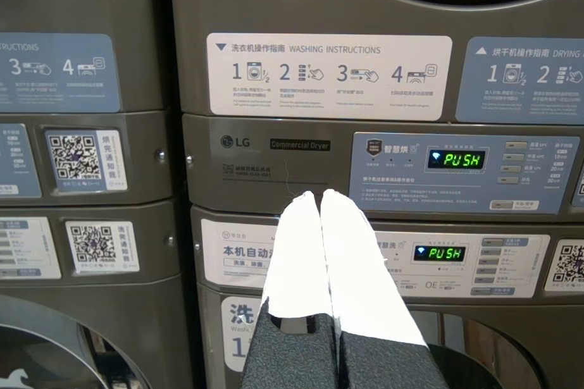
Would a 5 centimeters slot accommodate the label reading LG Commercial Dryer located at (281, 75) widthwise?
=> No
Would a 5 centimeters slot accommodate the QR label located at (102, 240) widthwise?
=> No
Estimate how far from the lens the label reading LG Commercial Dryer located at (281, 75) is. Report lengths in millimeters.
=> 493 millimeters
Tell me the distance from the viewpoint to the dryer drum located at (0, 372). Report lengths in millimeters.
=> 730 millimeters
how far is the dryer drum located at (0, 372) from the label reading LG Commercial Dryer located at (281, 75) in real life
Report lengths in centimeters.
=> 71.5 centimeters
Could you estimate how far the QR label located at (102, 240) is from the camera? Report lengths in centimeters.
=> 61.8 centimeters
